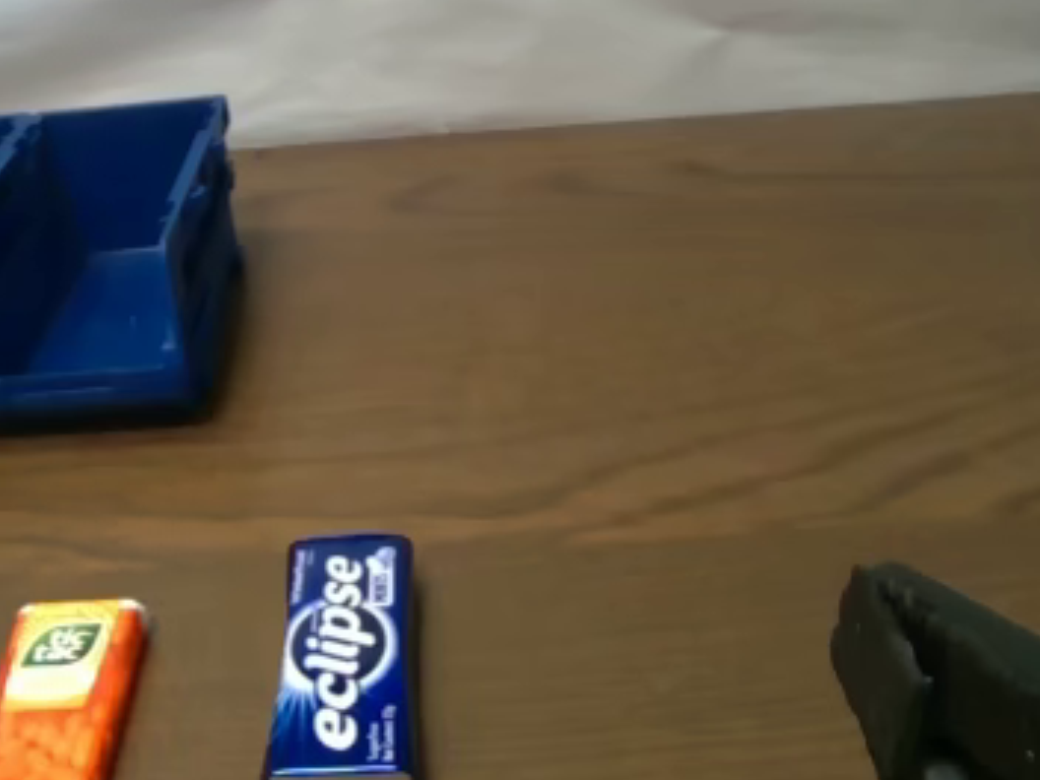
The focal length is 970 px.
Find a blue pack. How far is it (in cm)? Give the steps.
Pixel: (347, 683)
Opposite edges: (282, 661), (412, 661)
Apparent size = 412 - 282 = 130 px
True size ≈ 3.6 cm
Distance = focal length · true size / apparent size = 970 · 3.6 / 130 = 26.9 cm
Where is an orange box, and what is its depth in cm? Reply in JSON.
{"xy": [51, 728], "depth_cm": 25.6}
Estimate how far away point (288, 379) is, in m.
0.41
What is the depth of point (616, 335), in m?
0.42
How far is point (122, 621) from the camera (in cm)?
28.9
